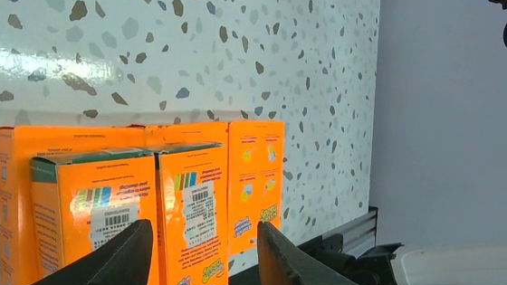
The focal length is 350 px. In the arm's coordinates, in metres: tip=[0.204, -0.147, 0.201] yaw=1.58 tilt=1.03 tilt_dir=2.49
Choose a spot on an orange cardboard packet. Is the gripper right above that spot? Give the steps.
Orange cardboard packet: pixel (89, 196)
Spot straight below the gripper: (90, 195)
Gap right in the picture ≈ 0.000 m
Gap up in the picture ≈ -0.001 m
Picture right, in the arm's axes = (cos(yaw), sin(yaw)) = (cos(1.58), sin(1.58)) = (-0.009, 1.000)
Picture up, in the arm's axes = (-sin(yaw), cos(yaw)) = (-1.000, -0.009)
Move = gap right × picture right + gap up × picture up = 0.000 × (-0.009, 1.000) + (-0.001) × (-1.000, -0.009) = (0.001, 0.000) m
Goal = tip + move = (0.204, -0.147) + (0.001, 0.000) = (0.205, -0.147) m
Length of the move = √(0.001² + 0.000²) = 0.001 m
Lined up (within 0.02 m)? 0.001 < 0.02, so yes
